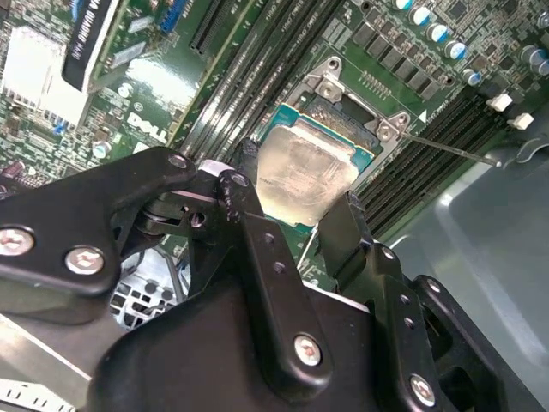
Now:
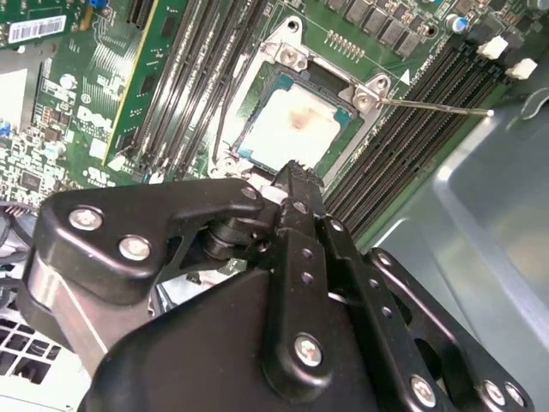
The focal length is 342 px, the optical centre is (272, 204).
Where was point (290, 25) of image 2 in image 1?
[331, 63]
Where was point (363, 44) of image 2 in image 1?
[391, 85]
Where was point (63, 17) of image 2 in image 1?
[143, 43]
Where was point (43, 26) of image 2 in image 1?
[131, 52]
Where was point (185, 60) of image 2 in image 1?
[236, 84]
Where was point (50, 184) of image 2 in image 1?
hidden
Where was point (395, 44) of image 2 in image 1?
[418, 88]
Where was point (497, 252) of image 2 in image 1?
[488, 273]
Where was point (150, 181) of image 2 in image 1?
hidden
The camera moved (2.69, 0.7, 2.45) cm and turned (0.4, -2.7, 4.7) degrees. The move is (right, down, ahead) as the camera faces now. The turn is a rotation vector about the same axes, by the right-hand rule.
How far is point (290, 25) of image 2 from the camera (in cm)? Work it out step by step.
Match in image 1: (331, 63)
Lens distortion: small
Without the rotation = (331, 63) rotated by (-0.4, 2.7, -4.7) degrees = (336, 60)
Disparity in x = 336 - 290 = 46 px
Pixels from centre = 336 - 272 = 64 px
Depth = (focal length * move right - pixels from centre * move ahead) / disparity = (342 * 2.69 - 64 * 2.45) / 46 = (919.98 - 156.8) / 46 = 763.18 / 46 = 16.6 cm
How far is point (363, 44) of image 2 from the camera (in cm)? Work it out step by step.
Match in image 1: (391, 85)
Lens distortion: small
Without the rotation = (391, 85) rotated by (-0.4, 2.7, -4.7) degrees = (399, 76)
Disparity in x = 399 - 363 = 36 px
Pixels from centre = 399 - 272 = 127 px
Depth = (focal length * move right - pixels from centre * move ahead) / disparity = (342 * 2.69 - 127 * 2.45) / 36 = (919.98 - 311.15) / 36 = 608.83 / 36 = 16.9 cm
